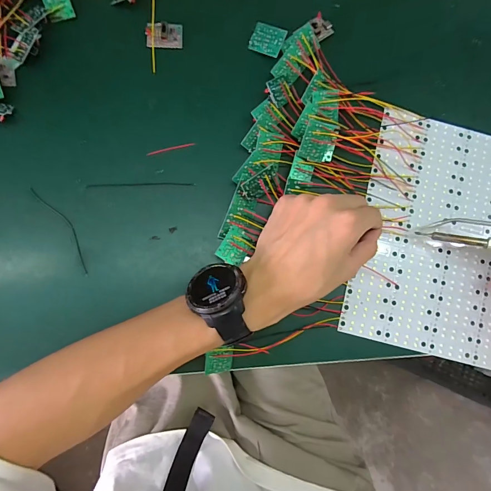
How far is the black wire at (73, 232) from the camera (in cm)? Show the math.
Edge pixels: (30, 187), (87, 274)
True span ≈ 9.9 cm
Span in the image = sqrt((87 - 30)^2 + (274 - 187)^2) = 104 px
Focal length ≈ 330 px
Distance = focal length * true span / span in the image = 330 * 9.9 / 104 = 31.4 cm
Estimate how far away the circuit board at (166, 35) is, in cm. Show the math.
Edge pixels: (145, 34), (183, 34)
True span ≈ 3.9 cm
Span in the image = 183 - 145 = 38 px
Distance = focal length * true span / span in the image = 330 * 3.9 / 38 = 33.9 cm
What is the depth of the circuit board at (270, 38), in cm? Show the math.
Edge pixels: (251, 34), (282, 45)
True span ≈ 3.4 cm
Span in the image = sqrt((282 - 251)^2 + (45 - 34)^2) = 33 px
Distance = focal length * true span / span in the image = 330 * 3.4 / 33 = 34.0 cm
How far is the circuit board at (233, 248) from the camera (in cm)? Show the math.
Edge pixels: (245, 231), (227, 262)
True span ≈ 3.4 cm
Span in the image = sqrt((245 - 227)^2 + (262 - 231)^2) = 36 px
Distance = focal length * true span / span in the image = 330 * 3.4 / 36 = 31.2 cm
